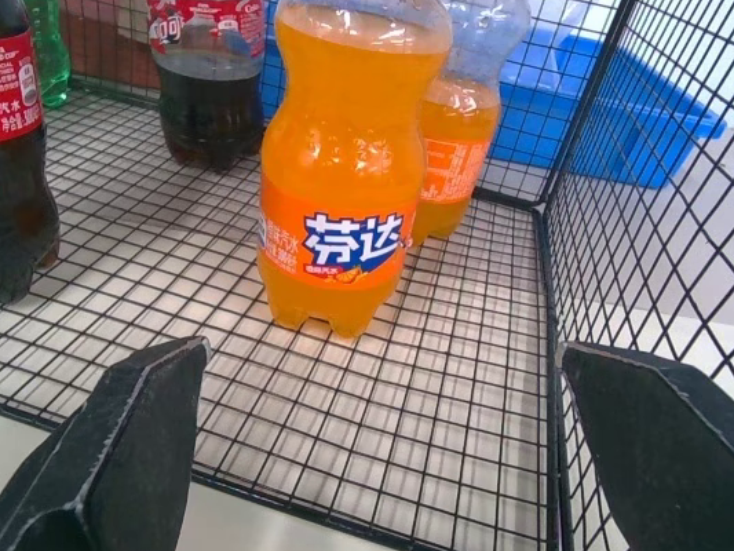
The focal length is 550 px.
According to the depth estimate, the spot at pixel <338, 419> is 204mm from the camera.
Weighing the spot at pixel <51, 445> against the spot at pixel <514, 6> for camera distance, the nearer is the spot at pixel <51, 445>.
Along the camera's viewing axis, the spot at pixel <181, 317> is 231mm out.
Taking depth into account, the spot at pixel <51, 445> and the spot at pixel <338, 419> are 150mm apart.
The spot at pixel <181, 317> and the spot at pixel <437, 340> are 115mm apart.
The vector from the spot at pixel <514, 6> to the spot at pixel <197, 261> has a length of 192mm.
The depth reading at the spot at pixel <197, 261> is 267mm.
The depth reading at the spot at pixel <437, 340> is 252mm.
